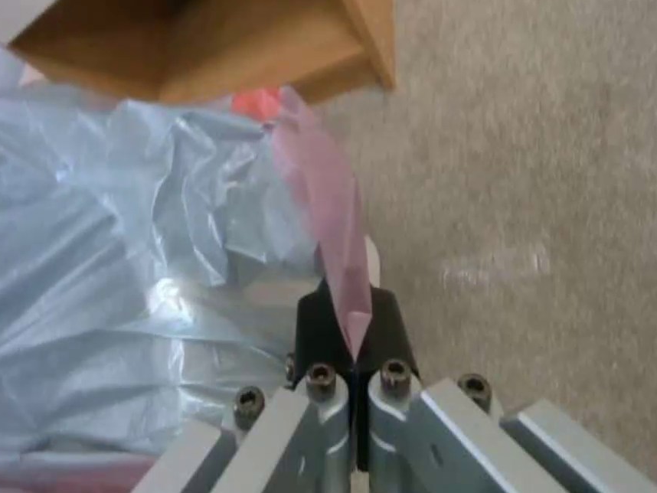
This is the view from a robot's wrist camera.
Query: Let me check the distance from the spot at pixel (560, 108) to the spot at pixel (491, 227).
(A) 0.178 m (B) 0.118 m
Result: (B)
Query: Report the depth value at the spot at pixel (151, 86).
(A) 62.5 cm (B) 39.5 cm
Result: (A)
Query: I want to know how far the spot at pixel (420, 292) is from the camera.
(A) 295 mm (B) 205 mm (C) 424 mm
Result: (C)
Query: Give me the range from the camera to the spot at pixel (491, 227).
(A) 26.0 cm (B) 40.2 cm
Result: (B)
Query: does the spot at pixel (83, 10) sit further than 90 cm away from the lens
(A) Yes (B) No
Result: (B)
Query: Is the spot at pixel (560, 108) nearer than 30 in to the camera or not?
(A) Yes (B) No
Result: (A)
